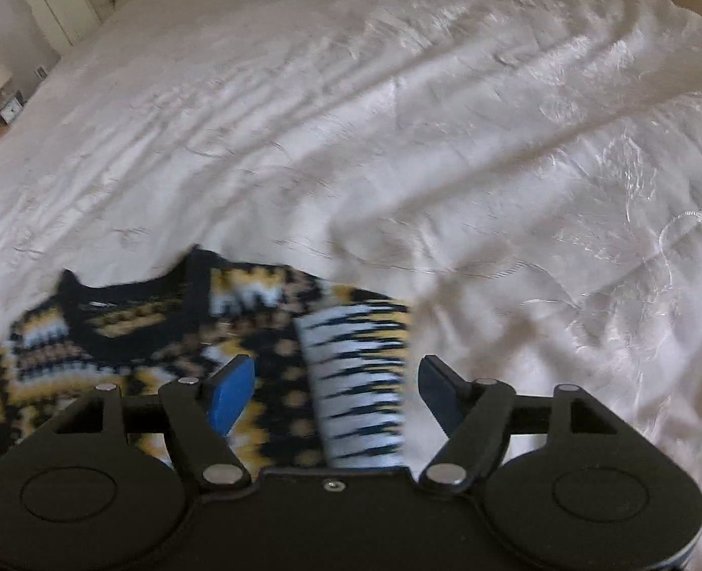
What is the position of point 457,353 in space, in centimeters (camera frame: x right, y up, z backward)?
(6.0, -3.9, -20.4)

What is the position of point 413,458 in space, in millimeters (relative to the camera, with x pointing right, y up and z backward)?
(34, -92, -183)

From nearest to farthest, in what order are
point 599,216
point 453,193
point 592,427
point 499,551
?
point 499,551, point 592,427, point 599,216, point 453,193

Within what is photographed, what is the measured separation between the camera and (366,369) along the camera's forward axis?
0.20 meters

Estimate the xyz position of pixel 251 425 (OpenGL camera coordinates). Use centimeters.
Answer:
(-5.5, -7.8, -19.4)

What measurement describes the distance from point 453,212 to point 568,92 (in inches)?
8.00

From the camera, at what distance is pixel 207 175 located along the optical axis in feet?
1.10

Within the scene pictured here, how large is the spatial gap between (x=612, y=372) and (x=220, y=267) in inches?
10.48

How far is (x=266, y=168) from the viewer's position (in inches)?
12.47

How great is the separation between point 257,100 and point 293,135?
103 mm

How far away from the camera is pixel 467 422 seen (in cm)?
7.4

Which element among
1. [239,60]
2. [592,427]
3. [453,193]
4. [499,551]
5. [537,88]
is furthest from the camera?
[239,60]

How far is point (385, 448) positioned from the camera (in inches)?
6.88

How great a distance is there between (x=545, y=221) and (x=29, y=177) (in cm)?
77.8

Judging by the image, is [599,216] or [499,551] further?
[599,216]

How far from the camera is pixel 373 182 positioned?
0.920 feet

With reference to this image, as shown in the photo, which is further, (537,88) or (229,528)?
(537,88)

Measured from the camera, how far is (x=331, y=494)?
0.05m

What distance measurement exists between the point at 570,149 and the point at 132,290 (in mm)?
375

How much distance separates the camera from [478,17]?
0.41 metres

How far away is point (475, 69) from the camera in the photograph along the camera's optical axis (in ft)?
1.10

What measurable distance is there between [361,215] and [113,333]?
0.22 m
